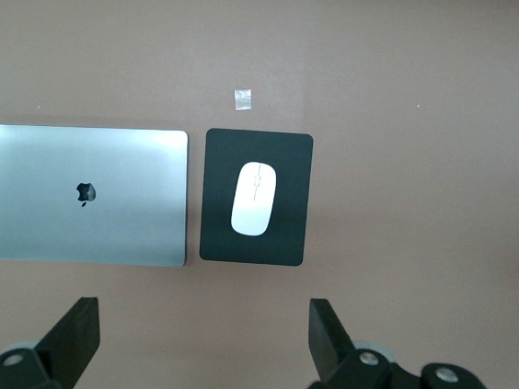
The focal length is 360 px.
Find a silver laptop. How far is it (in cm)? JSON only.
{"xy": [82, 195], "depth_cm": 55.0}
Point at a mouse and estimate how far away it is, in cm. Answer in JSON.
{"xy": [256, 182], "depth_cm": 54.7}
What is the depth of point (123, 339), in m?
0.58
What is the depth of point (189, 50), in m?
0.54
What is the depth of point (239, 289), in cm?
56.6
